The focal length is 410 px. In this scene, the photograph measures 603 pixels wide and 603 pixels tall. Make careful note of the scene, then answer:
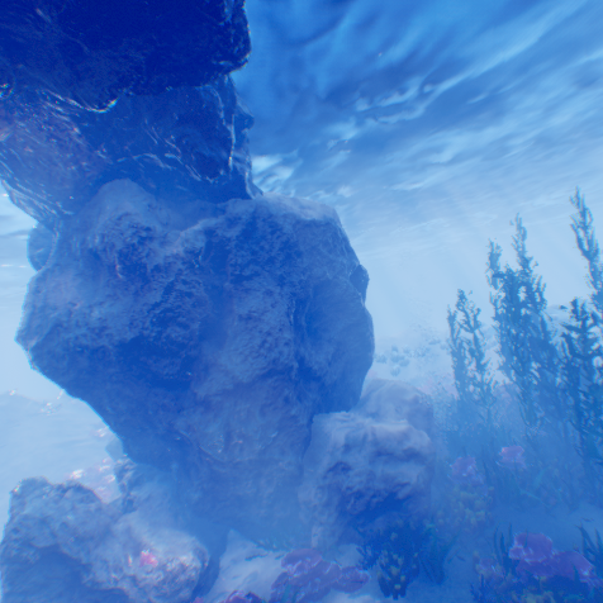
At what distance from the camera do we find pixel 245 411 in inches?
436

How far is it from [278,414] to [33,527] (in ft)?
18.9

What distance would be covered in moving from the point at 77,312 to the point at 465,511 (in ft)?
36.3

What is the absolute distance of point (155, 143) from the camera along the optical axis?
9.38 metres

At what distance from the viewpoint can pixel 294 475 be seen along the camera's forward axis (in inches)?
453

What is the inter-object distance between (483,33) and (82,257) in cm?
1212

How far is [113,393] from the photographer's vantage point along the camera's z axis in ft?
38.2

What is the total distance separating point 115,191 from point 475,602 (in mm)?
12454

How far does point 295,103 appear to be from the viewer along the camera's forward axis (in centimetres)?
1228

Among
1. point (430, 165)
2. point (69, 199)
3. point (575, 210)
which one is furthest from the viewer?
point (575, 210)

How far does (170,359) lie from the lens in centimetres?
1073

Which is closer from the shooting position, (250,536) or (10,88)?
(10,88)

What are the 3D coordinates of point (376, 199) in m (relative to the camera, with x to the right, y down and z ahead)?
(4.90, -6.59, 25.38)

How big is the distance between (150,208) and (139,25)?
501 cm

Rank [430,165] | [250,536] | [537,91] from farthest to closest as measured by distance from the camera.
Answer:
[430,165] → [537,91] → [250,536]

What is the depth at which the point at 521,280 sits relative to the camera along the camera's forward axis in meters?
11.2

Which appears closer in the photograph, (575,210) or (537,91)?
(537,91)

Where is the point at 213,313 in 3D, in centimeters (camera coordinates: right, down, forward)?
(-237, 30, 1148)

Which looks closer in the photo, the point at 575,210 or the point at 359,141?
the point at 359,141

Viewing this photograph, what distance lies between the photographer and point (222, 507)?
12.2 meters

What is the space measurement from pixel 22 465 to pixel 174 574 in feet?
66.6

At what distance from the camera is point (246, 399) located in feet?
36.1

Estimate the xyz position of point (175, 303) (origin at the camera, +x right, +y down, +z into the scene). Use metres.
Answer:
(-3.13, 0.01, 10.60)
